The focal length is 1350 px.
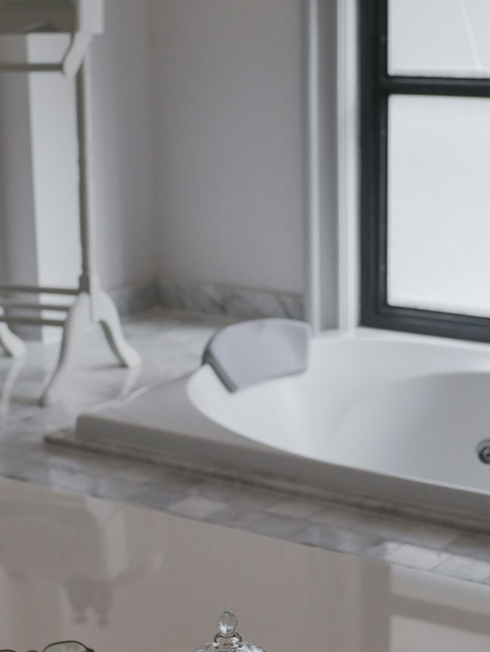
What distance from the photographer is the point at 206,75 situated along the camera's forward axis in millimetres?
4707

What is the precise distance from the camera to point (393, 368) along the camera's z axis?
12.8 feet

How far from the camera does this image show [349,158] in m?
4.45

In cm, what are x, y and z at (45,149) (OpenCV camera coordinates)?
(-65, -58, 446)

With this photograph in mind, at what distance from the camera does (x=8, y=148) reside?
177 inches

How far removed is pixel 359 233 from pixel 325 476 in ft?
5.64

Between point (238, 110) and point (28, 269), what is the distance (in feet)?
2.95

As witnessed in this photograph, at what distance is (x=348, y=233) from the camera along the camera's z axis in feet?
14.7

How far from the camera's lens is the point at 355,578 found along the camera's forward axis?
151cm

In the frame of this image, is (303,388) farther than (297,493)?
Yes

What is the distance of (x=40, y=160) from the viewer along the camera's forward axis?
14.6ft

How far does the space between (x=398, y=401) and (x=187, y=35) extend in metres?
1.64

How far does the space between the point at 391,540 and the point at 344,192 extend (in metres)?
1.96

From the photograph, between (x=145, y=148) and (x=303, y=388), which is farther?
(x=145, y=148)

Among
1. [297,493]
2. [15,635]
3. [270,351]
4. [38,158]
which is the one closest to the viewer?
[15,635]

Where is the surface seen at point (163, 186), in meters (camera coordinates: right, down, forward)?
(-0.29, -0.51, 4.91)

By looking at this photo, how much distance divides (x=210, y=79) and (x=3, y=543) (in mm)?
3280

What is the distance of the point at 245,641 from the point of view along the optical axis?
1.32 meters

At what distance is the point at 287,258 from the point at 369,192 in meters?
0.37

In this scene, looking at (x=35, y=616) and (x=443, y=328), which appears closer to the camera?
(x=35, y=616)

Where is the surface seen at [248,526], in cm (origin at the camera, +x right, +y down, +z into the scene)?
(1, 42, 279)

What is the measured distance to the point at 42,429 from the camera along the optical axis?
3.54 meters

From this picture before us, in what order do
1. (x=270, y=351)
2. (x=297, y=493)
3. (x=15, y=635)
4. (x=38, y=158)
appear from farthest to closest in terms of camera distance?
(x=38, y=158) > (x=270, y=351) > (x=297, y=493) > (x=15, y=635)
